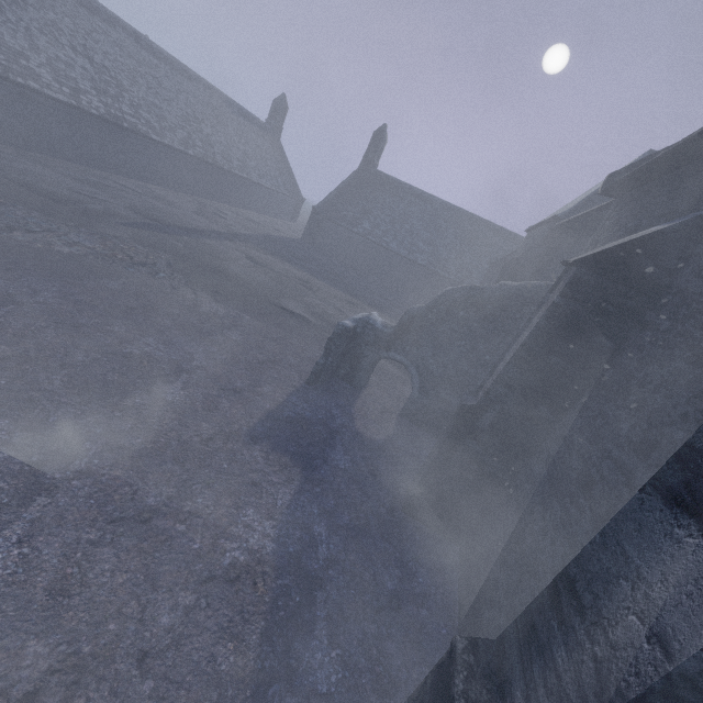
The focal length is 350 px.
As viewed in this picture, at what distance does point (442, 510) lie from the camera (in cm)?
596

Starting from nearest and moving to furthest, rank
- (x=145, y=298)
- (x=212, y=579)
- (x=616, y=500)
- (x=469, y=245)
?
1. (x=616, y=500)
2. (x=212, y=579)
3. (x=145, y=298)
4. (x=469, y=245)

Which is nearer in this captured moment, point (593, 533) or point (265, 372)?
point (593, 533)

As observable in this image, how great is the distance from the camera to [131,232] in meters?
13.5

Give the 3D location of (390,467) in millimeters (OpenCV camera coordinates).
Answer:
(802, 2383, 7227)

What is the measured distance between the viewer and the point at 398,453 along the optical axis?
7828mm

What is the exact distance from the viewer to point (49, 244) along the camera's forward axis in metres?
9.59

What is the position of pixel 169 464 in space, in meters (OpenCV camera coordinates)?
(-2.59, 1.60, 5.01)

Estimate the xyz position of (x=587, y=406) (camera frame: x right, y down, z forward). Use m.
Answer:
(3.04, 0.72, 4.54)

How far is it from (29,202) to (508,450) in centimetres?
1593

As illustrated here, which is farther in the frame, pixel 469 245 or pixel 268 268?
pixel 469 245

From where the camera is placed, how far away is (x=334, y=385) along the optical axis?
9453 mm

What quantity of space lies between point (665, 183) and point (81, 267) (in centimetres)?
1277

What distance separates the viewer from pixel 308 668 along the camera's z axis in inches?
140

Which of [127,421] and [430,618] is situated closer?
[430,618]

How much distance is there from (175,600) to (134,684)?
70 cm

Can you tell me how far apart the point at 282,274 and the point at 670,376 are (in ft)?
54.9

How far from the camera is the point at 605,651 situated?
1.31 meters

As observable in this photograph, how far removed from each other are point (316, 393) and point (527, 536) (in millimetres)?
5420

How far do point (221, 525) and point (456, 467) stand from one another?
3.60 metres

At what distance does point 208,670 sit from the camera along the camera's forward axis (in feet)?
10.6

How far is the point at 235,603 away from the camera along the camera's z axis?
12.5 ft

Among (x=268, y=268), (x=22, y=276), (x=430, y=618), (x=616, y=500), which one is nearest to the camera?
(x=616, y=500)
